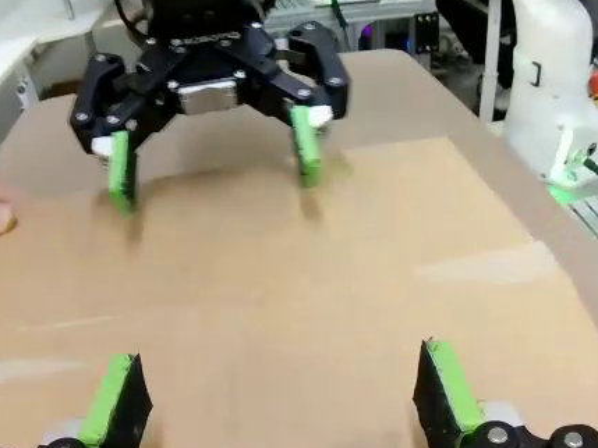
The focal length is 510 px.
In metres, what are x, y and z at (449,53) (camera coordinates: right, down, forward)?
(0.873, -0.955, 2.688)

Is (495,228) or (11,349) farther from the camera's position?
(495,228)

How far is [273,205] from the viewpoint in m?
0.27

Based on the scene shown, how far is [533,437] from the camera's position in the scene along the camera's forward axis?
9.8 centimetres

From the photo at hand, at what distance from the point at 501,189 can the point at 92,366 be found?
379mm

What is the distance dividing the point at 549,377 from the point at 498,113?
1.91m

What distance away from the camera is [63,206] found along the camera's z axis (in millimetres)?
279

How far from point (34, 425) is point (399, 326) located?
0.15m

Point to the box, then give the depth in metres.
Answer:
[215,297], 0.215 metres

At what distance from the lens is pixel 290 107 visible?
25.3 cm

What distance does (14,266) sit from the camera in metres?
0.24

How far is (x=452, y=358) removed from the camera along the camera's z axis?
12.4 centimetres

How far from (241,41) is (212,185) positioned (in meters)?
0.09

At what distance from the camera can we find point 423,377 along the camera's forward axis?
133mm

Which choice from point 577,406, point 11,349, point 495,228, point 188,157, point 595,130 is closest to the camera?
point 577,406

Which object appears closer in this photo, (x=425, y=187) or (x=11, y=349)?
(x=11, y=349)

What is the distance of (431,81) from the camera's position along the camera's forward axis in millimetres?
636

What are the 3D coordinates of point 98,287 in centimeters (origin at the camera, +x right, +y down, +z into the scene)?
(-9.3, 3.0, 22.2)
